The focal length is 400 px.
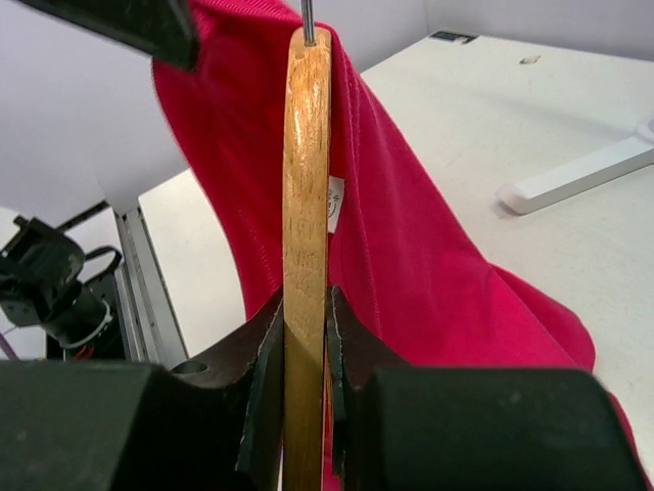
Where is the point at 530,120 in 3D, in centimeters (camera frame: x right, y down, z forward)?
(26.9, -17.4, 52.5)

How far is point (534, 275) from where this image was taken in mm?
362

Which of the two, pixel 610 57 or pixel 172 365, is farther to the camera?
pixel 610 57

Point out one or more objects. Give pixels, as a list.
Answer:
- small white label (336, 203)
- hanger (307, 175)

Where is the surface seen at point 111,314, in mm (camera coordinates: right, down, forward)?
(-264, 77, 487)

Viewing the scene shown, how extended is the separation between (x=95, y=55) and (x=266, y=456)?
71.5 centimetres

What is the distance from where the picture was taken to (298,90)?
0.097 m

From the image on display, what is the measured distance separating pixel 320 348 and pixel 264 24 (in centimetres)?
11.0

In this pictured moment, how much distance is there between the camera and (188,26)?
0.457 ft

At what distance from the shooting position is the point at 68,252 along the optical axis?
41.9 cm

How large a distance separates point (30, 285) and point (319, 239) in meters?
0.401

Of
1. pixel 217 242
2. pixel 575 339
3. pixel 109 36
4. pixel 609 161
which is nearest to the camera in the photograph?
pixel 109 36

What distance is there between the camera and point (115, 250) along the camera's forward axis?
0.516 meters

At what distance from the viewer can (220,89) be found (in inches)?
6.02

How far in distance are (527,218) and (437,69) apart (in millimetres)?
420

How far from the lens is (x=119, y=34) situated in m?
0.148

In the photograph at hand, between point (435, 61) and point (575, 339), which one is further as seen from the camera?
point (435, 61)

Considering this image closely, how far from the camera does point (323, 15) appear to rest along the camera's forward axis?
74.3 cm
